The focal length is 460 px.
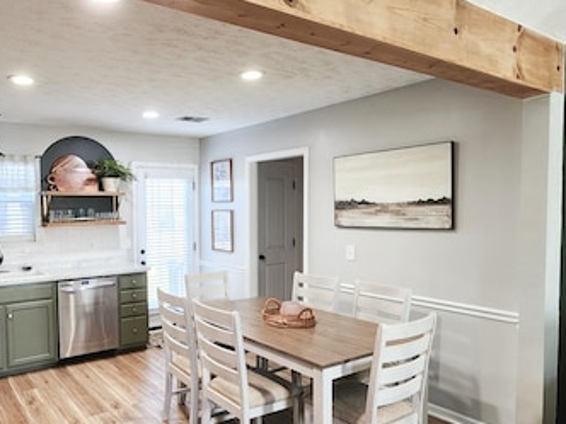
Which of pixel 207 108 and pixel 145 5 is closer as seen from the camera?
pixel 145 5

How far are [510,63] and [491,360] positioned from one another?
184 cm

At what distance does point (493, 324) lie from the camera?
3.22m

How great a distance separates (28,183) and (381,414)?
12.6 ft

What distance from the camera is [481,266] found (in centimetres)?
327

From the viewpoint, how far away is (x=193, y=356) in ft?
8.97

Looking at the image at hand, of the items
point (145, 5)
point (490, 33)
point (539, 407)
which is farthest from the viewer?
point (539, 407)

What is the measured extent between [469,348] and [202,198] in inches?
137

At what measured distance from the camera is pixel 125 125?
15.0 feet

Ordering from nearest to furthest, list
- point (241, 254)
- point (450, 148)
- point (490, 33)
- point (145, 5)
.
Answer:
point (145, 5)
point (490, 33)
point (450, 148)
point (241, 254)

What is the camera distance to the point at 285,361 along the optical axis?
94.4 inches

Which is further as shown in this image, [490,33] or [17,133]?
[17,133]

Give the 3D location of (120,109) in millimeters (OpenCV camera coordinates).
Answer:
(-1460, -901, 3861)

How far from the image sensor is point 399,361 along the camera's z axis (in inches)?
94.1

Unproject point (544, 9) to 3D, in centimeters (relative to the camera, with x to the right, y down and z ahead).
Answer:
(122, -98, 254)

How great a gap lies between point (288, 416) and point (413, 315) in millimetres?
1174

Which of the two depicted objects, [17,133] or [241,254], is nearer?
[17,133]

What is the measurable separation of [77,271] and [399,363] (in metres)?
3.24

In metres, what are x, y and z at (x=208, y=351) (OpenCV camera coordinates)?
(-0.44, 0.79, 2.52)

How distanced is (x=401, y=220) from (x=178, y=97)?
6.41ft

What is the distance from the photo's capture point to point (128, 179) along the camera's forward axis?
4.99 metres

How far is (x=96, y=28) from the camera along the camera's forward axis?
2125 mm

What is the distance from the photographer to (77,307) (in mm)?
3983
